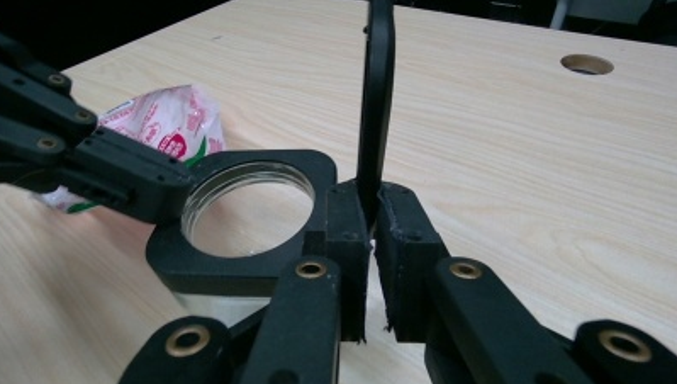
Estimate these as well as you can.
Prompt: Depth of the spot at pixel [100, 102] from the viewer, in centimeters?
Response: 40 cm.

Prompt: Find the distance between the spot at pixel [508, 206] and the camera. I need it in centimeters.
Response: 26 cm.

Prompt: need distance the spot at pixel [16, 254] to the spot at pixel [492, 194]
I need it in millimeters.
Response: 339 mm.

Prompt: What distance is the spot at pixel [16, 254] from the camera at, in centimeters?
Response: 25 cm.

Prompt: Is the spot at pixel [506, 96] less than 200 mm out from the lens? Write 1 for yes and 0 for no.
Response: 0

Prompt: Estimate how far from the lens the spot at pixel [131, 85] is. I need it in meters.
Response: 0.42 m.

